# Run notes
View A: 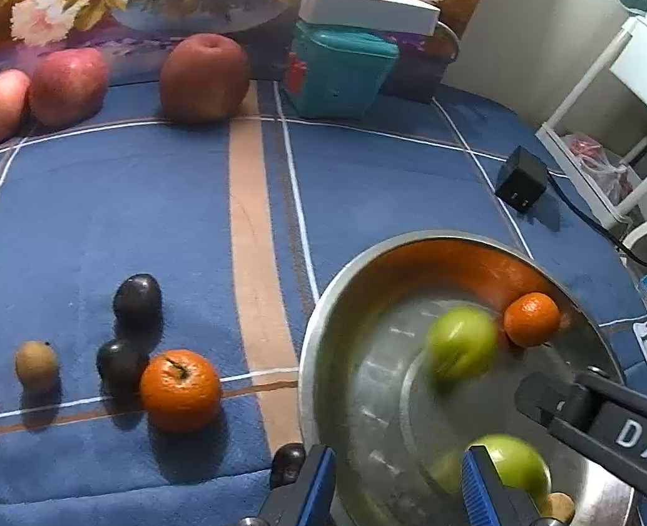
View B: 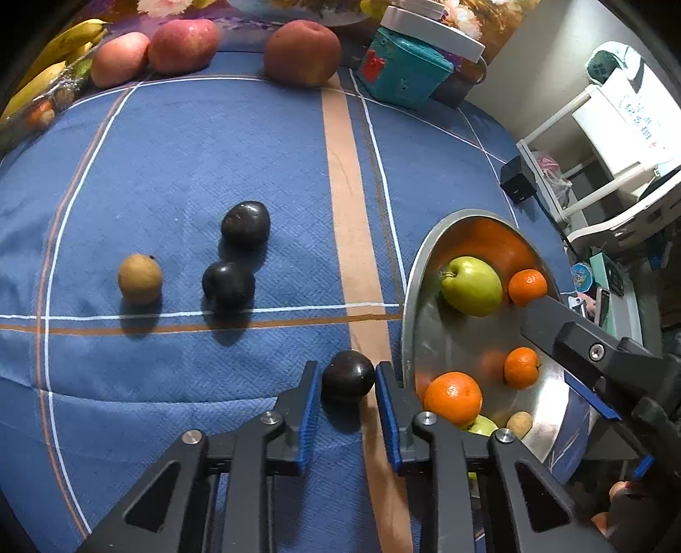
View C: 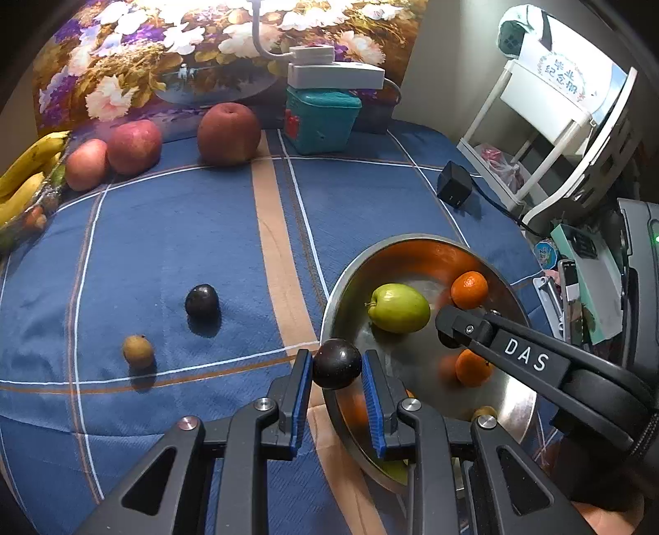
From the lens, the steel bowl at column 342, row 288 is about 18 cm away.
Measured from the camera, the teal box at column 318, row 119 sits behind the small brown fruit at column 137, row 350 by 12 cm.
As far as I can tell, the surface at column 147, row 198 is 21 cm from the camera.
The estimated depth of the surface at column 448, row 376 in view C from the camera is 20 cm.
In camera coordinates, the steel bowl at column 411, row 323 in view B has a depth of 13 cm.
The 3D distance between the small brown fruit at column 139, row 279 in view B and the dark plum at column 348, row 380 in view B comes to 11 cm.
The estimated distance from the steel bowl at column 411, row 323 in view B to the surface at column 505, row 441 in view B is 7 cm.
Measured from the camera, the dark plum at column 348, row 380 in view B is 12 cm away.
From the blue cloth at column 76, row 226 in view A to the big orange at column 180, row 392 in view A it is 15 cm.
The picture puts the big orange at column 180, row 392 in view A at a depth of 15 cm.
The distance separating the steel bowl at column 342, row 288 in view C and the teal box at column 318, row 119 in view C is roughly 21 cm.
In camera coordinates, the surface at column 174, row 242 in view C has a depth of 20 cm.
